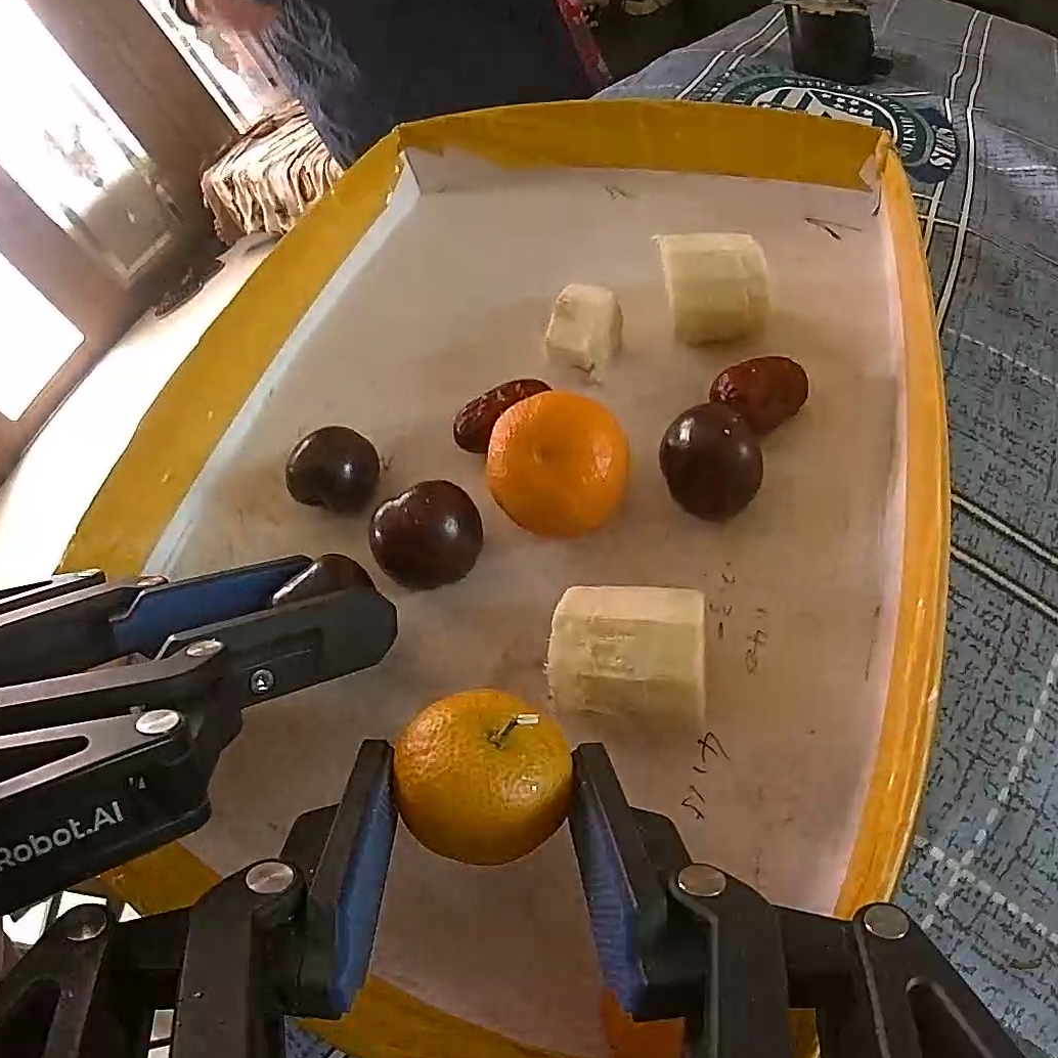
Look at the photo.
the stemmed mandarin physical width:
3 centimetres
